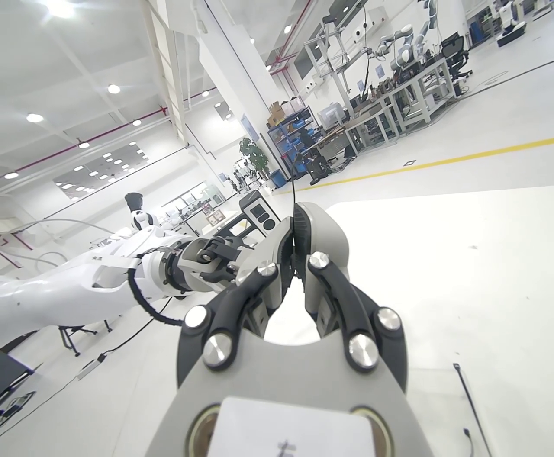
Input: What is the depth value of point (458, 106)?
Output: 3.19 m
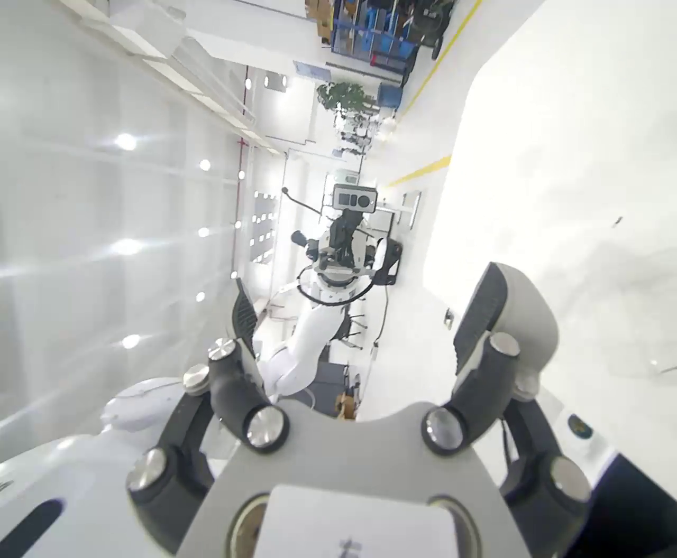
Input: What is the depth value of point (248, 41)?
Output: 3.78 m
